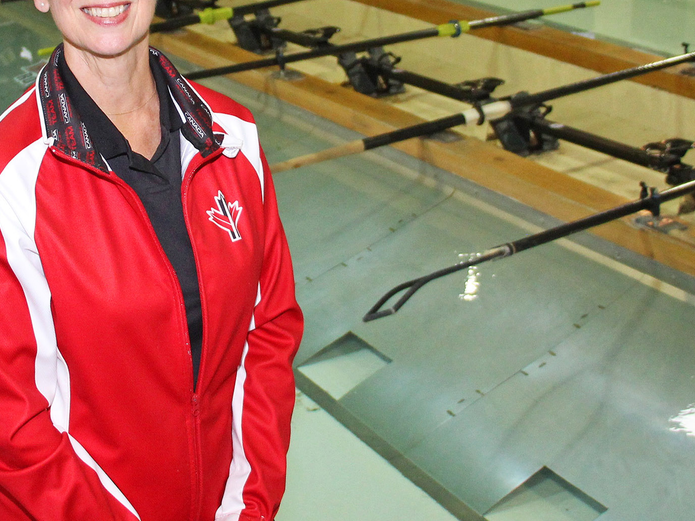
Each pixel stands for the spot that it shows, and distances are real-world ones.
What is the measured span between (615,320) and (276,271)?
1.63 meters

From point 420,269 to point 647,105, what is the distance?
1.71 metres

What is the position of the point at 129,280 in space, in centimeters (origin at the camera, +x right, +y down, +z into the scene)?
(-23, 2, 127)

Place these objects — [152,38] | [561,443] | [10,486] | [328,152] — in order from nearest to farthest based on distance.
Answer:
[10,486] → [561,443] → [328,152] → [152,38]

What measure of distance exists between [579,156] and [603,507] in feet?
6.76

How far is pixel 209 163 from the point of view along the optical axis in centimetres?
137

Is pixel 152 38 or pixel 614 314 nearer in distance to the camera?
pixel 614 314

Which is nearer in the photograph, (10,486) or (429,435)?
(10,486)

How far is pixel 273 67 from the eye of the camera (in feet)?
16.7

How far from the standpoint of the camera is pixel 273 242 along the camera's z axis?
1478 millimetres

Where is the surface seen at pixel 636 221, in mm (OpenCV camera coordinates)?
(763, -103, 3198)

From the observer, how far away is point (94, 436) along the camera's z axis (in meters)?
1.34

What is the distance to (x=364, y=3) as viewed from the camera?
20.0 feet

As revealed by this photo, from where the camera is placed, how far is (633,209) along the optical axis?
9.86ft

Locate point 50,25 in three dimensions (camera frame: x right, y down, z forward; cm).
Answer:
(-155, -123, 626)

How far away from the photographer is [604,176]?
415 cm

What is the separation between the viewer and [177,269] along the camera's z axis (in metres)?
1.32

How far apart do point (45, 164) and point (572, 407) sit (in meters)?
1.72

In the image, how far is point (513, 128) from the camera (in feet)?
13.5

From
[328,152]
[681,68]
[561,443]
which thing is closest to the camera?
[561,443]

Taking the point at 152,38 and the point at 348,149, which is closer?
the point at 348,149

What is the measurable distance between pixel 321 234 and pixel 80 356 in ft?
7.62

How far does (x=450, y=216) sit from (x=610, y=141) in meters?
0.64
